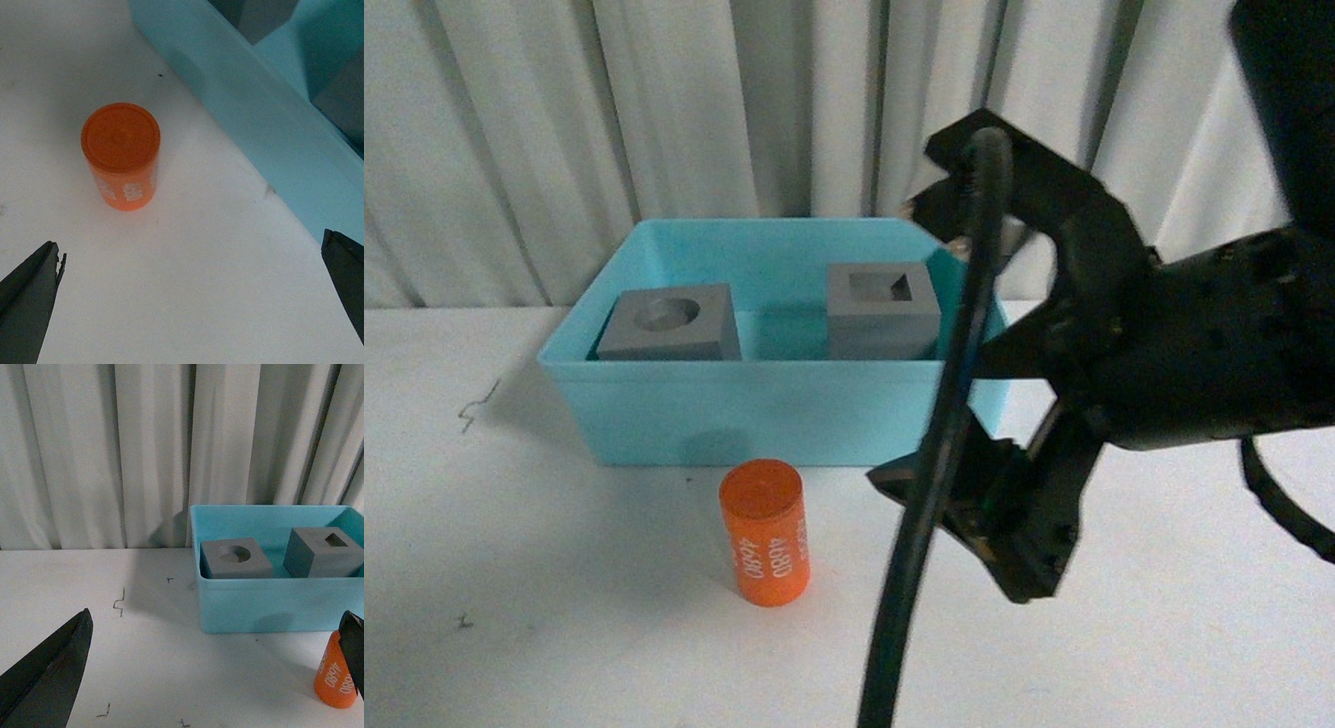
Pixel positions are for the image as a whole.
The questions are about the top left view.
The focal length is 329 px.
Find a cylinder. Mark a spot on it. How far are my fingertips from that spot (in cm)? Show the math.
Where the fingertips would meet: pixel (176, 244), depth: about 10.0 cm
Cylinder: pixel (122, 157), depth: about 18.2 cm
Forward = object depth - fingertip depth = 18.2 - 10.0 = 8.2 cm
Right of the fingertips: about -2.4 cm
Down from the fingertips: about -3.0 cm
Straight-line distance = sqrt(forward^2 + right^2 + down^2) = sqrt(8.2^2 + (-2.4)^2 + (-3.0)^2) = 9.1 cm
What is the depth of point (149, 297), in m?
0.231
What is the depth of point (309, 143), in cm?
18.1
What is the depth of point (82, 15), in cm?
31.8
